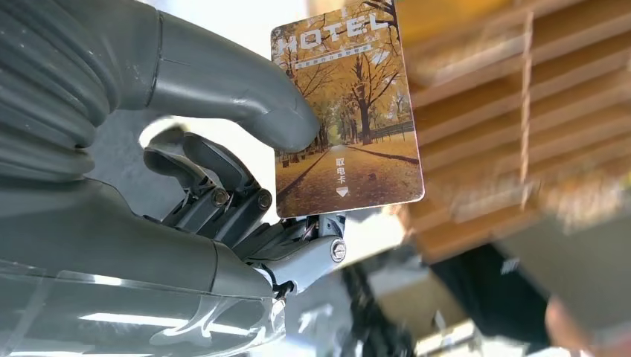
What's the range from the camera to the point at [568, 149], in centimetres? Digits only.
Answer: 25.7
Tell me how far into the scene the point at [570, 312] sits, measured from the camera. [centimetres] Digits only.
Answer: 29.6
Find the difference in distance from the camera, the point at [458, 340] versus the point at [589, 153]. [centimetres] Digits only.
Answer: 204.8
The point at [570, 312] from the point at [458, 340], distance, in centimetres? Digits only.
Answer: 240.0
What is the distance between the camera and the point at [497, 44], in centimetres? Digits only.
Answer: 19.9
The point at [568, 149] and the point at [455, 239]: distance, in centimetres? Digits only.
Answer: 11.4
